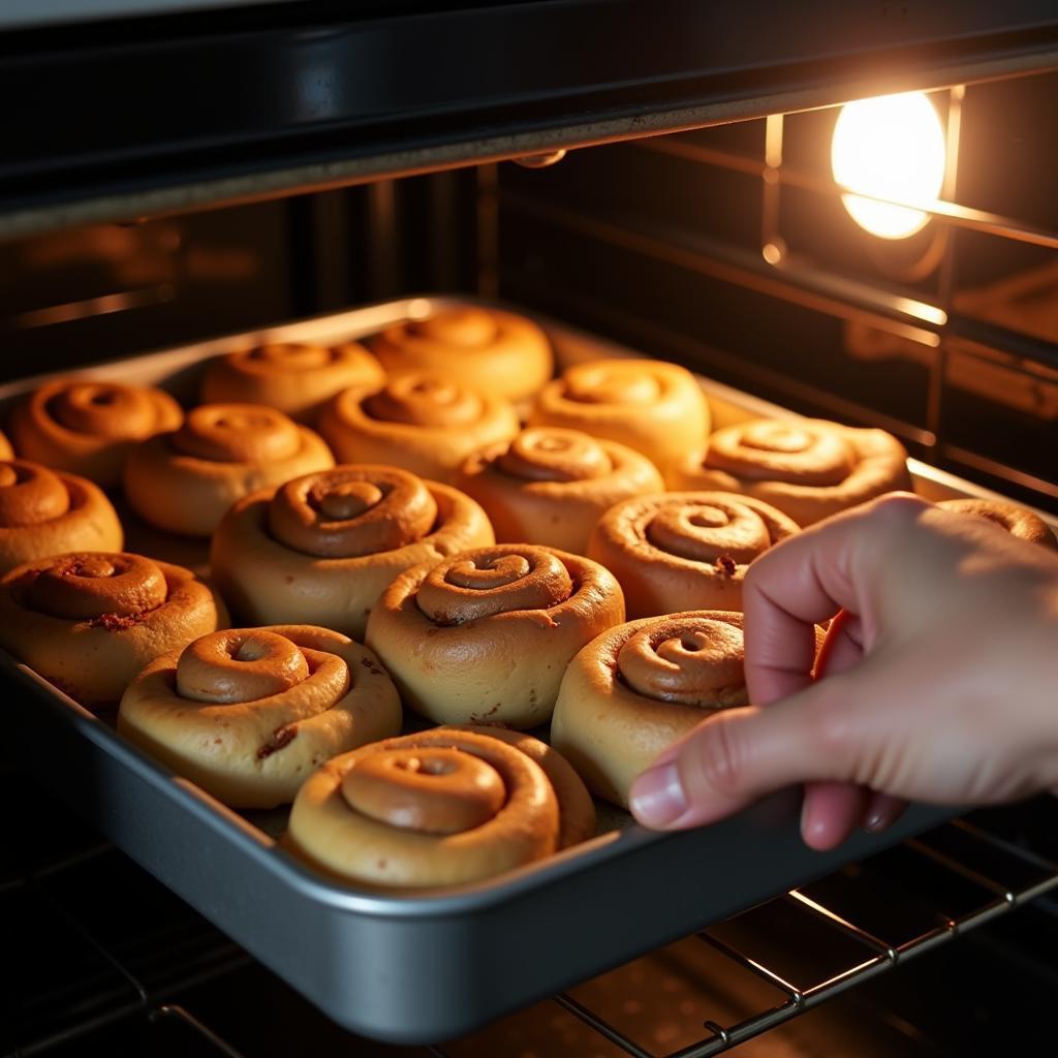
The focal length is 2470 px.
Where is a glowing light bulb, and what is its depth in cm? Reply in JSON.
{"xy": [889, 160], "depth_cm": 102.8}
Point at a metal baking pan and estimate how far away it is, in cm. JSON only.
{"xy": [444, 928], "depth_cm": 68.6}
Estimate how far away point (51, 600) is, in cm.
88.0
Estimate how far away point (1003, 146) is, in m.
0.965
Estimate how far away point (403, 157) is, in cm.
67.5
